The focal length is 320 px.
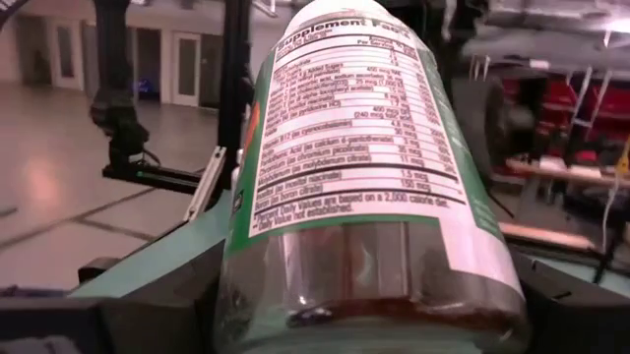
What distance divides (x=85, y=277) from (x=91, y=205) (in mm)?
2458

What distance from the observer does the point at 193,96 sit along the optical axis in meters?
3.546

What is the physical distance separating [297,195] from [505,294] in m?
0.043

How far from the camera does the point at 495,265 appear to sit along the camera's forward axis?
61mm

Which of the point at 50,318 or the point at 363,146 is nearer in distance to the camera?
the point at 50,318

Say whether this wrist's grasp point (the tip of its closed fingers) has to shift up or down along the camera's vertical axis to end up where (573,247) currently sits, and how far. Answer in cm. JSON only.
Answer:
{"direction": "down", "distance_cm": 10.3}

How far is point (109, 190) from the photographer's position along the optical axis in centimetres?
267.2

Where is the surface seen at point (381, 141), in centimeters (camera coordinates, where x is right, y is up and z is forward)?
(1.4, 0.9, 7.0)

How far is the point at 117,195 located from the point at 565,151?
3371 millimetres

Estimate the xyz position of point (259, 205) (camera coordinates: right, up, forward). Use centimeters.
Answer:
(-1.2, -0.5, 6.8)

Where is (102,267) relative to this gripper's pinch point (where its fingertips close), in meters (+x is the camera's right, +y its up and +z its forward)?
(-0.256, -0.083, 0.257)

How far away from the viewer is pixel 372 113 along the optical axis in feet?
0.247

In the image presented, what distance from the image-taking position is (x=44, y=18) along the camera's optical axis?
332.3 cm

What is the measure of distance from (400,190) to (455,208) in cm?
1.2

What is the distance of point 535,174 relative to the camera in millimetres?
2049

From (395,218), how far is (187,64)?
384.5 centimetres

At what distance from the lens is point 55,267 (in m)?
1.638

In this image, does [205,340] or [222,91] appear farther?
[222,91]

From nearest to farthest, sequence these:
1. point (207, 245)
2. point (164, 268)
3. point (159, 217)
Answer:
point (164, 268) < point (207, 245) < point (159, 217)

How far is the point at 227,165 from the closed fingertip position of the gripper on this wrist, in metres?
0.524

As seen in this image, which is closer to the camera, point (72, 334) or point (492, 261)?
point (72, 334)

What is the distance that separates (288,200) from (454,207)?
0.111 feet

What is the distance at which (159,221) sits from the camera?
2251 mm

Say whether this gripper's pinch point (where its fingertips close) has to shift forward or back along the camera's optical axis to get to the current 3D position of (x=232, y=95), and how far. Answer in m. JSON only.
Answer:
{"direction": "forward", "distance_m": 0.455}

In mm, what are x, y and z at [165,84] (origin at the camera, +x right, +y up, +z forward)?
(-1629, 1043, 3458)

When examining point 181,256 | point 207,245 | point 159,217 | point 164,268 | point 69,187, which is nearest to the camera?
point 164,268

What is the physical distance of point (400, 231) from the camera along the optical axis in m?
0.059
